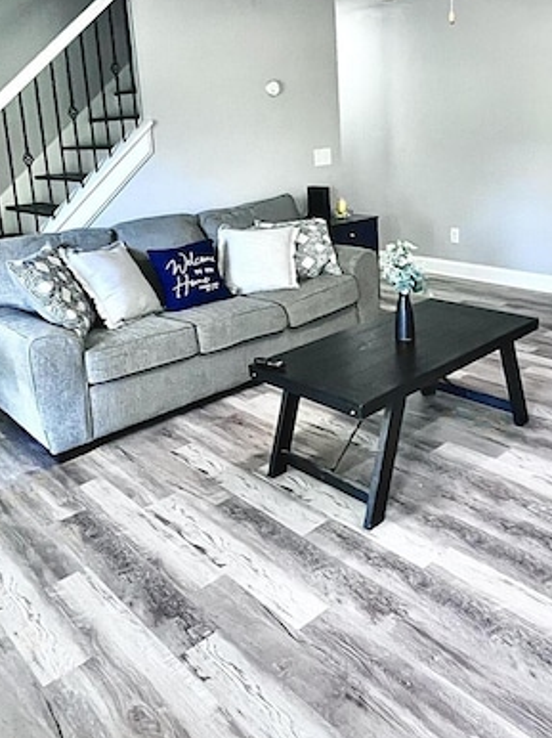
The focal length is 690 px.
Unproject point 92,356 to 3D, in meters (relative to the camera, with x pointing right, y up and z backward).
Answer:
(-0.82, 0.09, -3.23)

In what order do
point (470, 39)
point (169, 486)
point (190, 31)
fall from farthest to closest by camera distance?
point (470, 39) → point (190, 31) → point (169, 486)

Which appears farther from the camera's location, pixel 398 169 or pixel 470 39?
pixel 398 169

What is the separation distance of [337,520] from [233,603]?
0.55 meters

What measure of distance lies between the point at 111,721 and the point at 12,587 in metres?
0.72

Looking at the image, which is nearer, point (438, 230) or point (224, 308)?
point (224, 308)

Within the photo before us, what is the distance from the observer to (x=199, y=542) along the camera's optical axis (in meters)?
2.64

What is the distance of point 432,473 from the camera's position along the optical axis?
9.67 ft

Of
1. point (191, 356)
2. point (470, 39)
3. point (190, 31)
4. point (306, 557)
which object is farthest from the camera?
point (470, 39)

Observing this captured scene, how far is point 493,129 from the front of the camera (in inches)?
209

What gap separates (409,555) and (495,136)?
4.07m

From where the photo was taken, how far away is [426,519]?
105 inches

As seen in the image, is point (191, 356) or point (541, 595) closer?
point (541, 595)

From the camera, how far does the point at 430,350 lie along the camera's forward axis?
2.91 meters

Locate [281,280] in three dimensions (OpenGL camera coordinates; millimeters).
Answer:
(49, 557, -4036)

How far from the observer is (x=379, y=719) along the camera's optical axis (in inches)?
74.4

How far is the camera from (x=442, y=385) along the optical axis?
11.9 ft

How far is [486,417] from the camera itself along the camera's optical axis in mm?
3387

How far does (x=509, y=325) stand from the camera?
3142 mm

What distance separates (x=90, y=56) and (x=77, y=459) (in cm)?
335

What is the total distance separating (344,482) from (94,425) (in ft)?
4.04

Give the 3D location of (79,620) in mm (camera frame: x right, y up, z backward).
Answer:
(-597, -750, -2329)

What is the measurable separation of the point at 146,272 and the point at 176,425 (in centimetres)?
90
